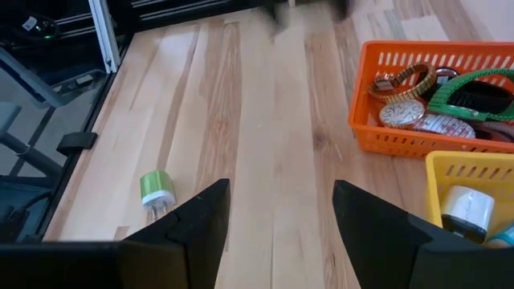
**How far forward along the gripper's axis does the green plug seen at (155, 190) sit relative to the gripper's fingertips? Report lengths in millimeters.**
138 millimeters

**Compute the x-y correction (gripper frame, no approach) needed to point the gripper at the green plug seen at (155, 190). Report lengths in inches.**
left: 4.6 inches, down: 3.2 inches

